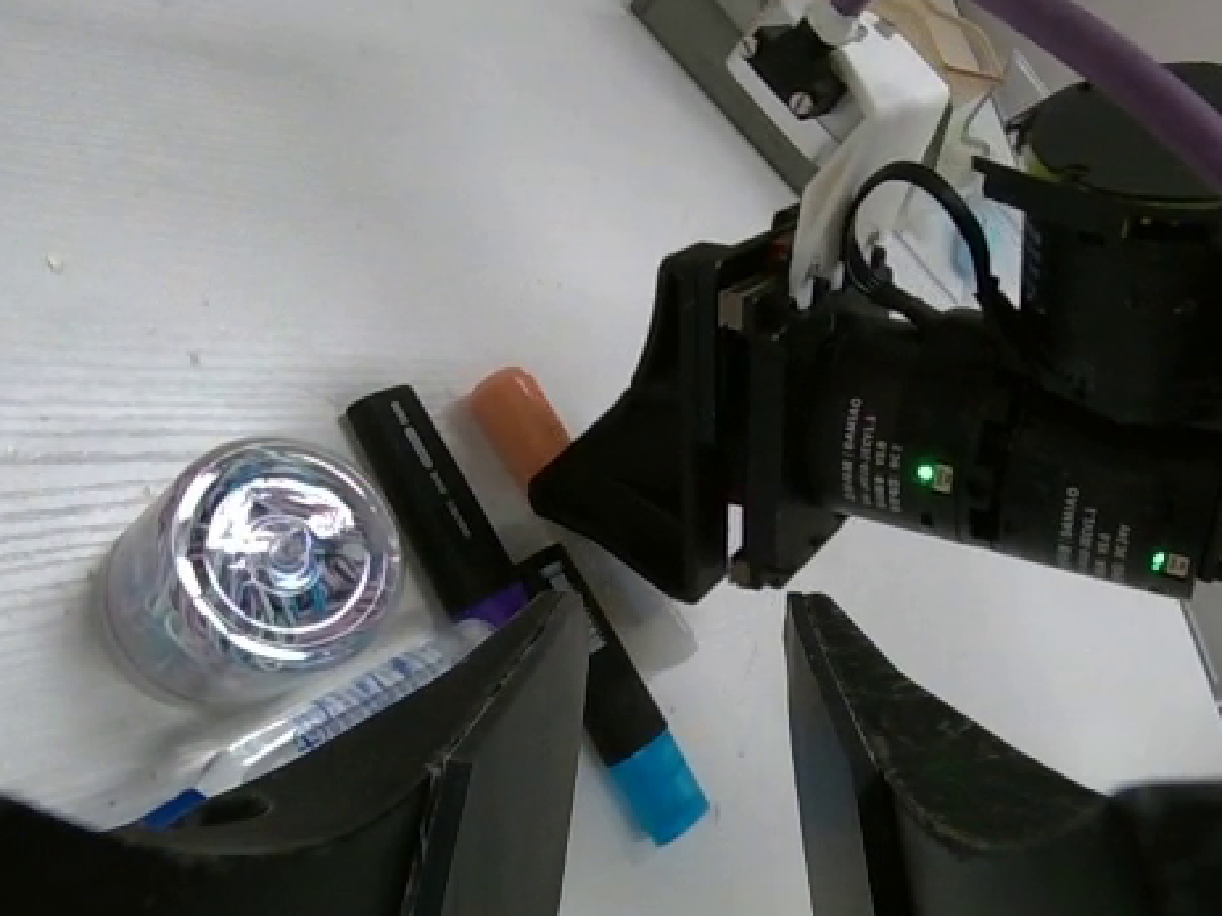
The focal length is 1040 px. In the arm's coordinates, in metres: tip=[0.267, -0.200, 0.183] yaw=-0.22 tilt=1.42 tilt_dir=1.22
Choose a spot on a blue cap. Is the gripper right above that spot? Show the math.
Blue cap: pixel (666, 798)
Going straight down, the gripper lands at: (249, 799)
Offset right in the image ≈ 0.128 m
Offset up in the image ≈ 0.015 m
Image right, in the arm's axes = (cos(yaw), sin(yaw)) = (cos(-0.22), sin(-0.22)) = (0.976, -0.218)
Image up, in the arm's axes = (-sin(yaw), cos(yaw)) = (0.218, 0.976)
Move = offset right · image right + offset up · image up = 0.128 · (0.976, -0.218) + 0.015 · (0.218, 0.976) = (0.128, -0.013) m
Goal = tip + move = (0.267, -0.200) + (0.128, -0.013) = (0.395, -0.213) m
Length of the move = √(0.128² + (-0.013)²) = 0.129 m
Lined up (within 0.02 m)? 0.129 ≥ 0.02, so no
